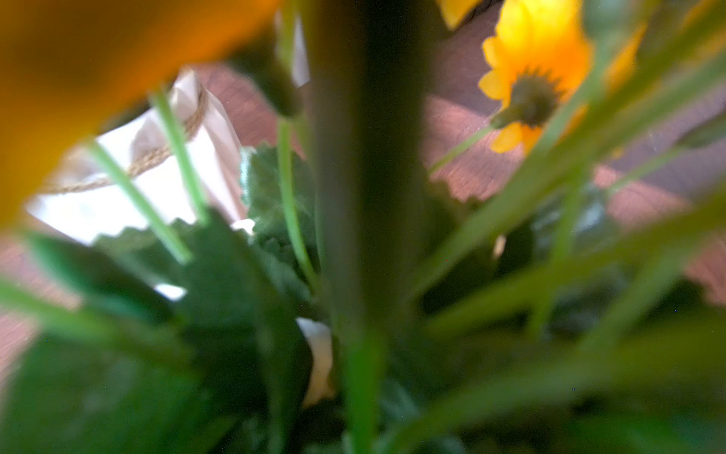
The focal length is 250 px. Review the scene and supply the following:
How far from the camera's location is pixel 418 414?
91mm

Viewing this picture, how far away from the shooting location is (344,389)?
81 mm
